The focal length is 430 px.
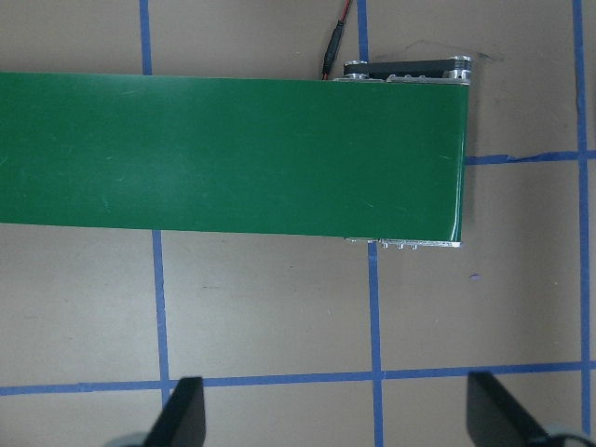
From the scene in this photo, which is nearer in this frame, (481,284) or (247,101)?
(247,101)

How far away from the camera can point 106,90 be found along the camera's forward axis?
1.378 ft

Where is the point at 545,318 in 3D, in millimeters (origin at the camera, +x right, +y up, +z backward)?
(280, -114, -498)

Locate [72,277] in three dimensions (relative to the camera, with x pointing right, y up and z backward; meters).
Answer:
(-0.269, -0.067, -0.499)

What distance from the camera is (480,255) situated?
493mm

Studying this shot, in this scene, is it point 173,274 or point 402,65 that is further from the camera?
point 173,274

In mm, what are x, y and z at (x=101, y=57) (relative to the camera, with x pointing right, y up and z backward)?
(-228, 185, -485)

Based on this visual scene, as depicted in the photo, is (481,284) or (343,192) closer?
(343,192)

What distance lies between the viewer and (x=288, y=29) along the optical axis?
48.2cm

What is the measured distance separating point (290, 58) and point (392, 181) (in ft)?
0.610

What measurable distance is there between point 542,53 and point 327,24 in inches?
9.57

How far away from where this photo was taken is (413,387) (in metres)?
0.504

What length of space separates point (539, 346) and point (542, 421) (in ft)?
0.298

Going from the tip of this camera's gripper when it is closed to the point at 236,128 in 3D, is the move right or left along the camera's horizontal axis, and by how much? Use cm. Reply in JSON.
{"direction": "left", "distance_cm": 7.7}

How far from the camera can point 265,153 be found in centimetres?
42.4

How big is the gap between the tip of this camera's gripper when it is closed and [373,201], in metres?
0.285

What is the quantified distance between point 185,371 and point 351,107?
0.352 meters

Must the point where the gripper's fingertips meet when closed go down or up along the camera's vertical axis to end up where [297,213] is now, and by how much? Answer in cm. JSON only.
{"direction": "up", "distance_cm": 6.7}

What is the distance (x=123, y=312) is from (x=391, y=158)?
13.76 inches

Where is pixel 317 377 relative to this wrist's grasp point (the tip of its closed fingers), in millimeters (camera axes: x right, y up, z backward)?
(5, -124, -344)

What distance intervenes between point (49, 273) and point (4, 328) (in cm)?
8.7

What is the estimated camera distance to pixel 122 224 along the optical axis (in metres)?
0.429

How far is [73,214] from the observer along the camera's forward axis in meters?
0.427

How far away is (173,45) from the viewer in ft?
1.588

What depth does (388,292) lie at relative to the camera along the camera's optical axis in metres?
0.497
